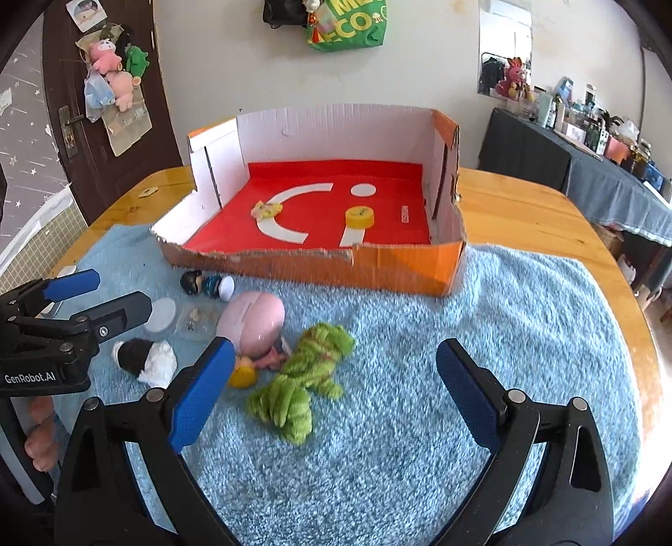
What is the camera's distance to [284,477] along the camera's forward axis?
0.107 metres

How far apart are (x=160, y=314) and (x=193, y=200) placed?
0.496 ft

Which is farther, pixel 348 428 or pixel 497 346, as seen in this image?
pixel 497 346

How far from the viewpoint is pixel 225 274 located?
220mm

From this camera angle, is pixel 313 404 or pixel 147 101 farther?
pixel 147 101

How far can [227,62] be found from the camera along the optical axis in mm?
970

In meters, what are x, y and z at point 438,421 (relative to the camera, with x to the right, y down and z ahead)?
(0.061, 0.090, 0.123)

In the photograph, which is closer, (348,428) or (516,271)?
(348,428)

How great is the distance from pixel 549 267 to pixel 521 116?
1099mm

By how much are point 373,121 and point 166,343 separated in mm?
319

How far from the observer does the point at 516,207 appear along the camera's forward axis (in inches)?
11.83

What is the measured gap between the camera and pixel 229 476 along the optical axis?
10.5 centimetres

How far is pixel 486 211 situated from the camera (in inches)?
11.50

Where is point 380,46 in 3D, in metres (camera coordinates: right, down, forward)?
(0.211, -1.010, 0.850)

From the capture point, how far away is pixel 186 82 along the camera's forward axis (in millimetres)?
1049

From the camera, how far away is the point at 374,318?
18.1 centimetres

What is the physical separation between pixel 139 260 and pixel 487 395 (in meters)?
0.352
